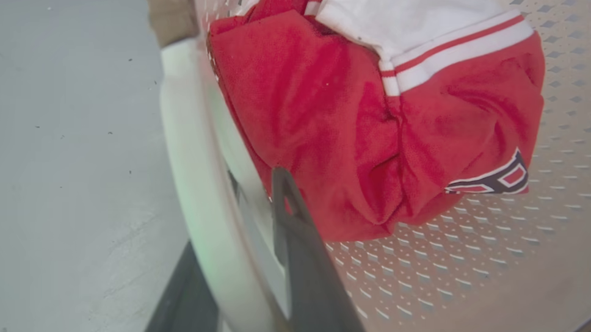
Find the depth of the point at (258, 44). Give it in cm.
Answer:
18.1 centimeters
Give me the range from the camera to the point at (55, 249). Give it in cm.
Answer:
21.4 centimeters
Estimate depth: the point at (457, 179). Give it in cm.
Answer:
20.8 centimeters
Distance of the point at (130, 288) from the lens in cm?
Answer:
22.8 centimeters
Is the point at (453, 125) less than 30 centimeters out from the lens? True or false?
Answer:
true
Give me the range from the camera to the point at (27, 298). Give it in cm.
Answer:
20.8 centimeters
